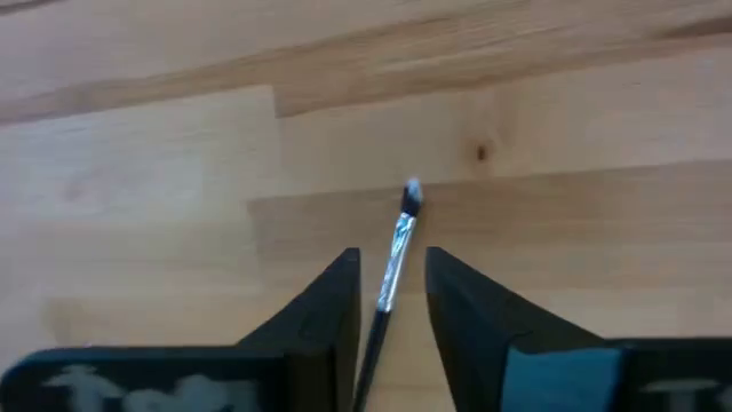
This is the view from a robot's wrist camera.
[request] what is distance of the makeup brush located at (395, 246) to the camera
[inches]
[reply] Measured from the camera, the makeup brush located at (395, 246) is 5.8 in away.
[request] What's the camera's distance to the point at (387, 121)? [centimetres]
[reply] The point at (387, 121) appears at a camera distance of 13.7 cm.
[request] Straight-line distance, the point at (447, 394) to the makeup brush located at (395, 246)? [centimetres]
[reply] Going straight from the point at (447, 394) to the makeup brush located at (395, 246) covers 7.4 cm.
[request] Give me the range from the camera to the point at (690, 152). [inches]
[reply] Relative to the camera, the point at (690, 152) sits at a depth of 4.7 in.
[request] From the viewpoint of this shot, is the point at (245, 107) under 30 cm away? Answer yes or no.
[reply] yes
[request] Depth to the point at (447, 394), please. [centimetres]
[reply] The point at (447, 394) is at a depth of 16.4 cm.
